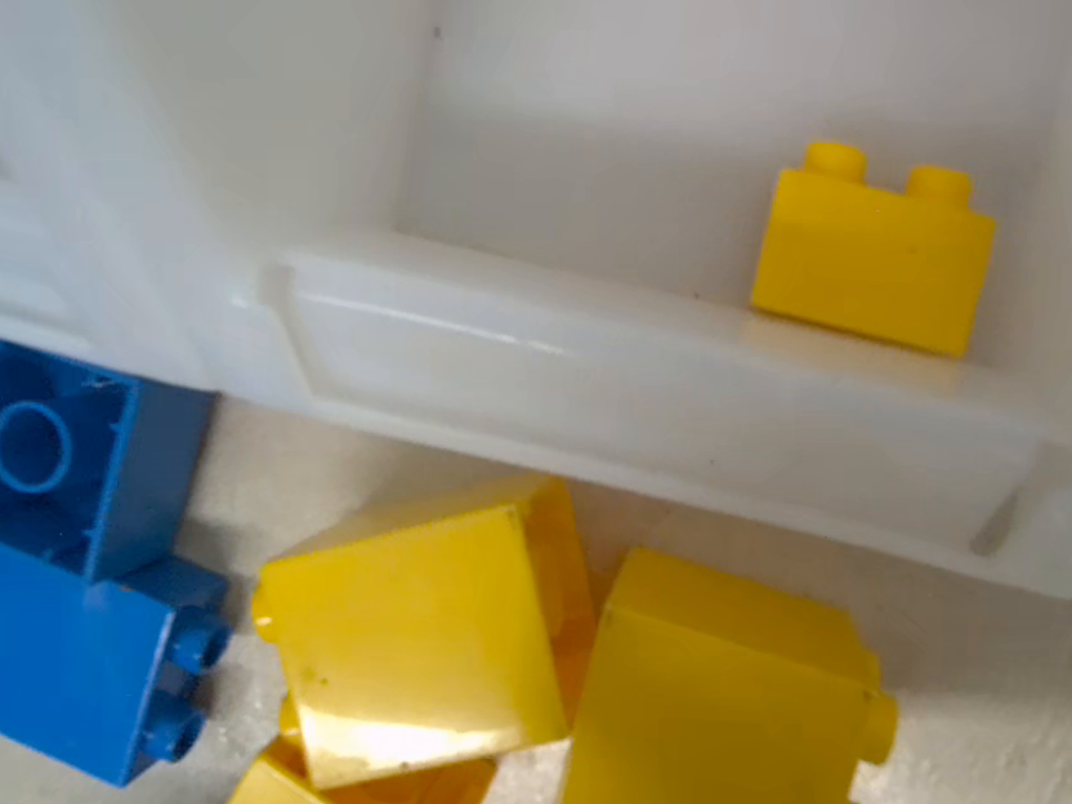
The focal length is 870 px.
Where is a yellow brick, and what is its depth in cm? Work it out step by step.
Location: (872, 260)
Opposite edges: (769, 220), (986, 272)
Apparent span = sqrt((986 - 769)^2 + (272 - 220)^2) = 223 px
Real span: about 3.1 cm
Depth = focal length * real span / apparent span = 870 * 3.1 / 223 = 12.1 cm
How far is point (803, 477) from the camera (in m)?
0.108
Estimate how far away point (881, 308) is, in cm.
12.5
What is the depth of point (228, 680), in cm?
16.0
